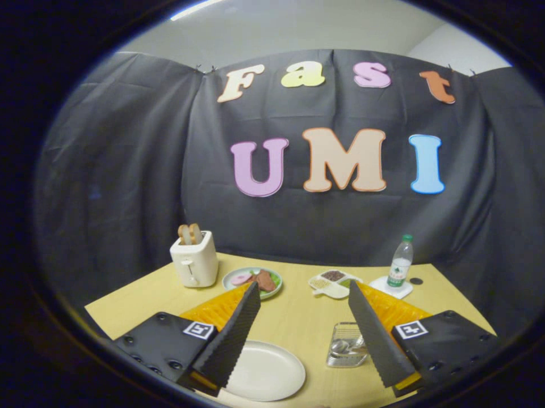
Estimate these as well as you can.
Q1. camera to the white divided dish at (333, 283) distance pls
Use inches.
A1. approximately 21.4 inches

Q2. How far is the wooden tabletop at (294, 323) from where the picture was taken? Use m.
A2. approximately 0.390 meters

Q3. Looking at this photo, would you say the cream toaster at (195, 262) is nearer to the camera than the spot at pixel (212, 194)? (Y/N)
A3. Y

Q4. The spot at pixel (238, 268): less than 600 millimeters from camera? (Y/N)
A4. N

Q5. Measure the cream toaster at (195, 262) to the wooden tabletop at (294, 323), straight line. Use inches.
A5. approximately 14.8 inches

